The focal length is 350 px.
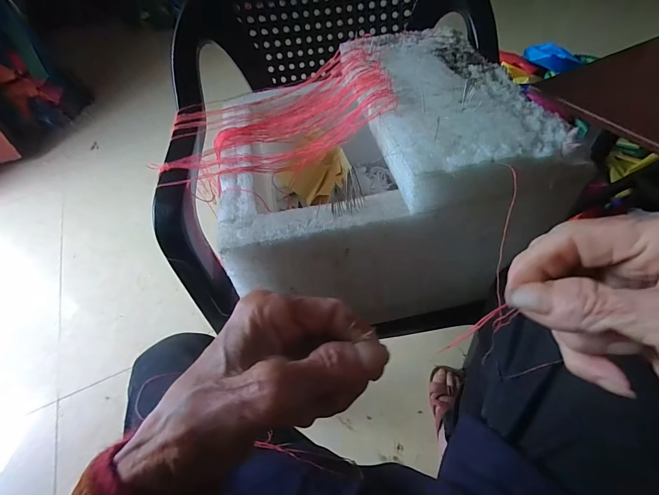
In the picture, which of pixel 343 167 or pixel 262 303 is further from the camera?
pixel 343 167

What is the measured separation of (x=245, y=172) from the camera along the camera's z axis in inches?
14.55

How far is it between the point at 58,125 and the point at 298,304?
6.010 feet

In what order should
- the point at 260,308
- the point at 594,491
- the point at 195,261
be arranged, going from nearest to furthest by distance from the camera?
1. the point at 260,308
2. the point at 594,491
3. the point at 195,261

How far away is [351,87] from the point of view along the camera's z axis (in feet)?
1.303

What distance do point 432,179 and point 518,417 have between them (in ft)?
0.678

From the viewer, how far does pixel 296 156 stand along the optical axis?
38.2 centimetres

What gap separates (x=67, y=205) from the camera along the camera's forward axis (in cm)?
115.5

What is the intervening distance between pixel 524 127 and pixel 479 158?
0.062 m

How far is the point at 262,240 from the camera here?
304 mm

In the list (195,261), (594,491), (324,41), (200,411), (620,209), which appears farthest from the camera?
(620,209)

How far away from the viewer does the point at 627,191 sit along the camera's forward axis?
87.6 centimetres

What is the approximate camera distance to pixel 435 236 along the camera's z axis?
339 millimetres

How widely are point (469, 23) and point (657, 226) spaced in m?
0.475

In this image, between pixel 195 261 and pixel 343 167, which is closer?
pixel 195 261

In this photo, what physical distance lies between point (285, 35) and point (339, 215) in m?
0.354

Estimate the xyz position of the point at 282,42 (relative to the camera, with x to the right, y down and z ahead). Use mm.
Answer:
(-71, -305, 516)

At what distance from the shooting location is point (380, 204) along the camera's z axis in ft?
1.051

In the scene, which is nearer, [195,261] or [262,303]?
[262,303]

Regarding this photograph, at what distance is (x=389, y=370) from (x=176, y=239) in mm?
518

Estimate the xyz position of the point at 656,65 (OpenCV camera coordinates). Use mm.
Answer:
(713, -395, 757)

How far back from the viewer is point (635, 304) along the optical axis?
0.123 m

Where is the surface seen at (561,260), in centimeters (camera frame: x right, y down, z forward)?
(9.9, 0.6, 14.8)
